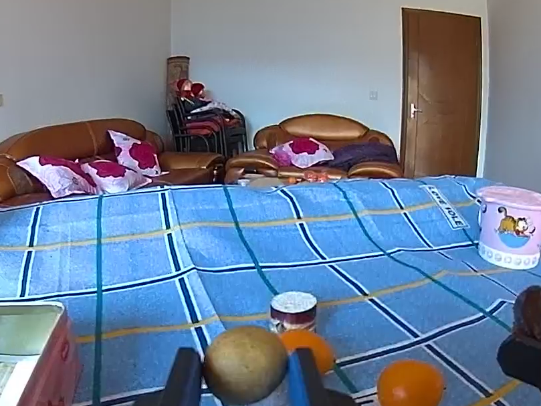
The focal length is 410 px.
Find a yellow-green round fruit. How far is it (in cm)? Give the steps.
Pixel: (246, 359)
Edges: (236, 328), (255, 401)
Span in the image = sqrt((255 - 236)**2 + (401 - 328)**2) = 75 px
Actual span ~ 2.3 cm
Depth = focal length * actual span / span in the image = 410 * 2.3 / 75 = 12.6 cm
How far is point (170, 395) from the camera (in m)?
0.094
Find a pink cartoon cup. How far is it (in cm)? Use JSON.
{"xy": [513, 217], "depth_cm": 39.7}
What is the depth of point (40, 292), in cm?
35.6
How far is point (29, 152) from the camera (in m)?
2.328
